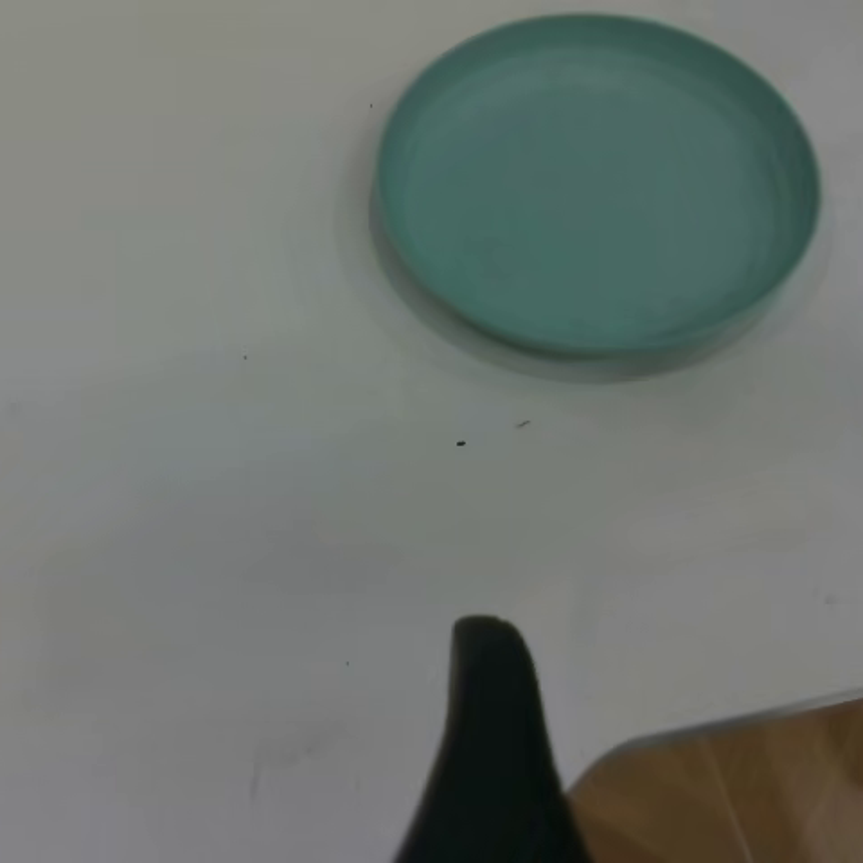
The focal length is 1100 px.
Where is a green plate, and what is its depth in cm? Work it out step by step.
Location: (596, 184)
Opposite edges: (376, 184), (818, 184)
Span in the image = 818 - 376 = 442 px
Real span ≈ 20.4 cm
Depth = focal length · real span / span in the image = 1100 · 20.4 / 442 = 50.8 cm
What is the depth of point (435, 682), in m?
0.43
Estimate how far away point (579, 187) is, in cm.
53.0
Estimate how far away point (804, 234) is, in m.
0.51
